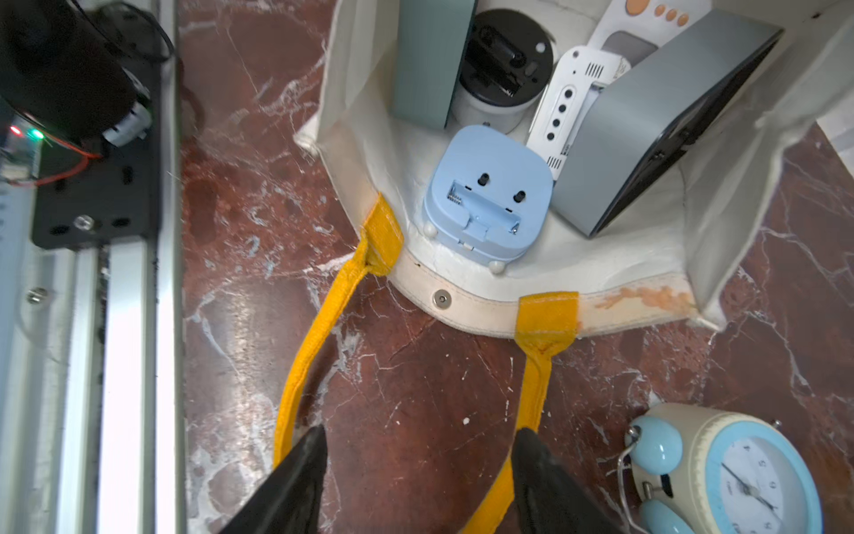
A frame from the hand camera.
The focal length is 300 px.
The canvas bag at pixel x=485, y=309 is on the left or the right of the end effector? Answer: Right
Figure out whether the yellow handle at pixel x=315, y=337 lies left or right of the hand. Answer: Left
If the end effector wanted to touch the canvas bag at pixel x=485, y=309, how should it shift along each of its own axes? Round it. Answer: Right by 5 cm, down by 4 cm, forward by 13 cm
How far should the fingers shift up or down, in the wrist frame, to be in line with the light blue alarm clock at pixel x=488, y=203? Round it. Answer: Up by 3 cm
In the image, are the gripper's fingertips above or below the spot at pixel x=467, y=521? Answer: Above
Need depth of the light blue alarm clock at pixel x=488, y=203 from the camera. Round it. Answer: 22 cm
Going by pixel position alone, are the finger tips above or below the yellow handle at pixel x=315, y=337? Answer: Below
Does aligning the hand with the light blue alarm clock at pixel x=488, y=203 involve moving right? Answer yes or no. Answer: Yes
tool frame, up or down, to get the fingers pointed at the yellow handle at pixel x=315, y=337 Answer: Down
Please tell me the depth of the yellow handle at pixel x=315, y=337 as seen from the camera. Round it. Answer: 18 cm
